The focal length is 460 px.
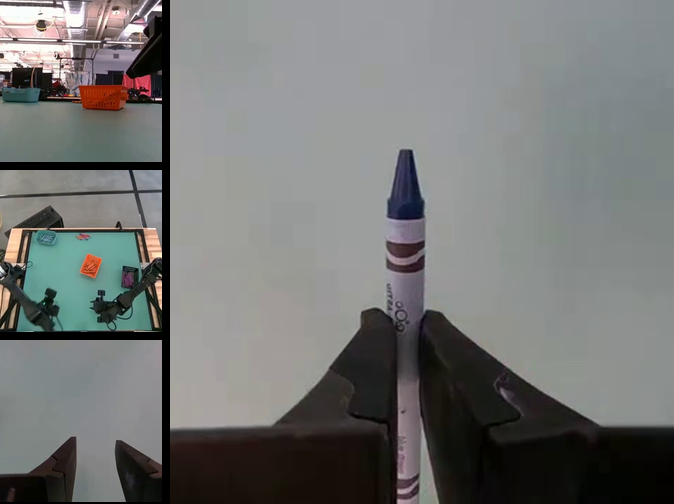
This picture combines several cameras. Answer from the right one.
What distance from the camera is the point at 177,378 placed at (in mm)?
277

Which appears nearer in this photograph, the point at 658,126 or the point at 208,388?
the point at 658,126

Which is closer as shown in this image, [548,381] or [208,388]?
[548,381]

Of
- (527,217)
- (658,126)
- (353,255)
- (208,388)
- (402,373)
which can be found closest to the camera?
(402,373)

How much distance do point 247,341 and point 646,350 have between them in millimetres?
191

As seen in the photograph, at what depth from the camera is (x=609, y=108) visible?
0.156 meters

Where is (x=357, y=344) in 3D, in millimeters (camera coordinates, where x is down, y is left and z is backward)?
(18, 12, -86)

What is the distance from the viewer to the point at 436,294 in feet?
0.647

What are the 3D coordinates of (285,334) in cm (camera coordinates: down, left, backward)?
(4.3, 7.2, -23.3)

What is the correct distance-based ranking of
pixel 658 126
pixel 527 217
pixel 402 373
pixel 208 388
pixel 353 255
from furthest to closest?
pixel 208 388 → pixel 353 255 → pixel 527 217 → pixel 658 126 → pixel 402 373

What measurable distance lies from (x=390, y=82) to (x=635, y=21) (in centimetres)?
8.2

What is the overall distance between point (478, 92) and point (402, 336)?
10.7 centimetres

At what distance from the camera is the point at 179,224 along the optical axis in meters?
0.235

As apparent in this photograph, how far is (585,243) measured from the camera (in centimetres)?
17.1

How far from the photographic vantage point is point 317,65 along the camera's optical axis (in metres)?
0.183

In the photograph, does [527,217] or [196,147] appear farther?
[196,147]

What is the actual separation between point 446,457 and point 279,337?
0.582ft

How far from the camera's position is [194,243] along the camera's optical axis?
0.235 m

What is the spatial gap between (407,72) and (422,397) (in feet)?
0.414

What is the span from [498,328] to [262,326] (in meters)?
0.125

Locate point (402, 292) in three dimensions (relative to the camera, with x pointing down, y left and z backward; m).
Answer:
(0.008, 0.004, -0.094)

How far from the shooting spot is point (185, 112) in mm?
211

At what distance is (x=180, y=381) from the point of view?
0.276m
